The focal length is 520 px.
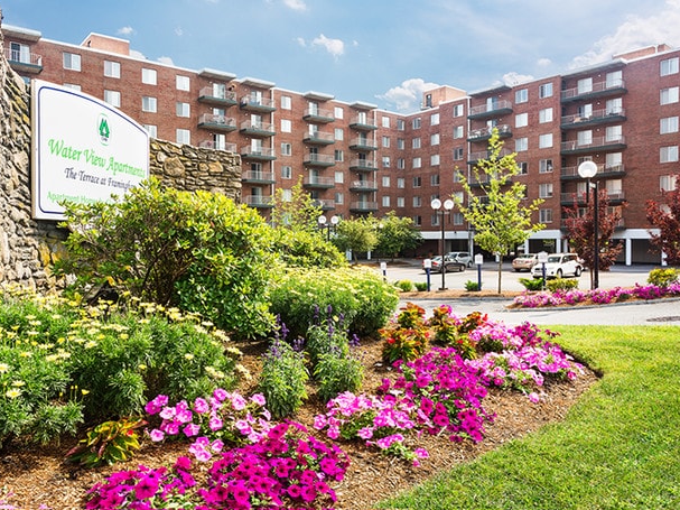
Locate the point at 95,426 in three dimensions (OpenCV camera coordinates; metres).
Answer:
(-1.83, 1.29, 3.95)

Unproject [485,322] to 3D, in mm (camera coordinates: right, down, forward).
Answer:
(2300, 1061, 8219)

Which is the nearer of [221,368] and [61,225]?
[221,368]

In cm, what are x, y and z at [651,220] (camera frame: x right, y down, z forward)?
(1108, -124, 1842)

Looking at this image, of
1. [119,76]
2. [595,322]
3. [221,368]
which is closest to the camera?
[221,368]

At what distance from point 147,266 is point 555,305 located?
13.4 meters

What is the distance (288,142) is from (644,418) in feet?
172

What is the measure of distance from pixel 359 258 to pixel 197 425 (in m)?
57.5

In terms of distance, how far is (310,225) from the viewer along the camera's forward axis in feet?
103

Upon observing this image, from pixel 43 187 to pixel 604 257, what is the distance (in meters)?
19.9

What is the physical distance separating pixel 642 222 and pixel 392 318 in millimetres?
42601

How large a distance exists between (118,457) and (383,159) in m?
62.9

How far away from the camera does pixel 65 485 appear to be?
10.7ft

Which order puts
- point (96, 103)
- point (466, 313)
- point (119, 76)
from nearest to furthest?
1. point (96, 103)
2. point (466, 313)
3. point (119, 76)

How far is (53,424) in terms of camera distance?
3451 mm

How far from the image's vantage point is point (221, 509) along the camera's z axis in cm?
302

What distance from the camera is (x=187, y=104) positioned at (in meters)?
47.5

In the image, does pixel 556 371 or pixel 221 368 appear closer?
pixel 221 368

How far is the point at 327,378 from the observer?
5.10m

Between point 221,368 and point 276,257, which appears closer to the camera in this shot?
point 221,368

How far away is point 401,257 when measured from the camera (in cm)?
6484

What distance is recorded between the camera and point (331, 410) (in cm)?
462

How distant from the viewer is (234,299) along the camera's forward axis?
595 centimetres
